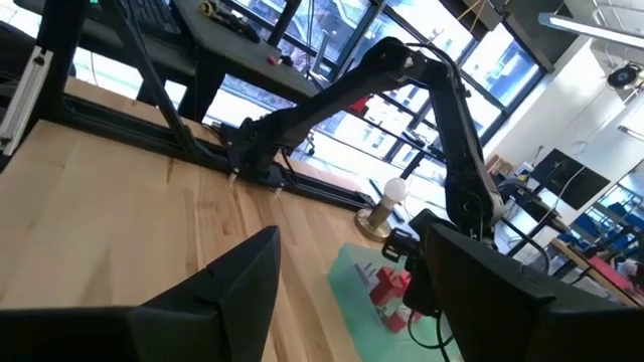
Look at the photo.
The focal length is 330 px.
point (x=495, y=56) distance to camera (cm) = 373.0
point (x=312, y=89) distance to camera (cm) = 110.8
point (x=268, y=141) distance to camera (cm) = 66.2
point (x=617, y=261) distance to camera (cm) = 198.4
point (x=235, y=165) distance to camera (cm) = 65.9
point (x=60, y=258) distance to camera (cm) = 34.1
